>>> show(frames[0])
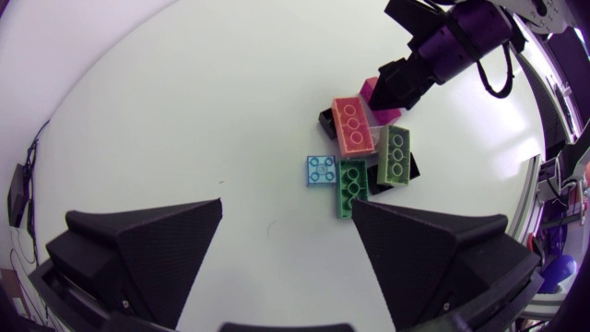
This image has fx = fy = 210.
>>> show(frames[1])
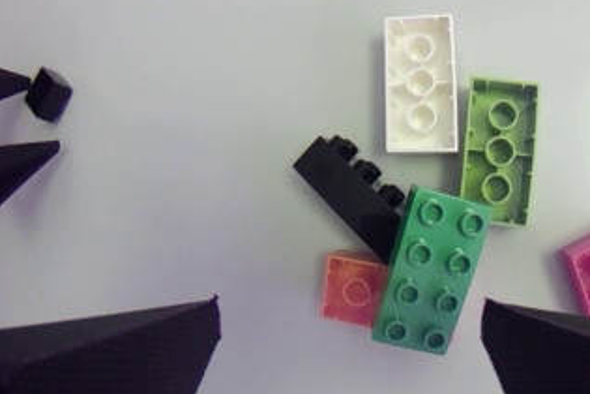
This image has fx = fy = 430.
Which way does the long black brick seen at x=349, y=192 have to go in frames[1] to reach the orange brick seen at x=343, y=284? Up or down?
down
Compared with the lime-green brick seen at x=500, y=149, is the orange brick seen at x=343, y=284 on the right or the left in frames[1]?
left
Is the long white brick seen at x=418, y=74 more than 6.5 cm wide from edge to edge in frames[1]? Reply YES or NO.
NO
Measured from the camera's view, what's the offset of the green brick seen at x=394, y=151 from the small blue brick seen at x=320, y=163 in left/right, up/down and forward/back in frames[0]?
7.8 cm to the right, 1.2 cm up, 2.2 cm back
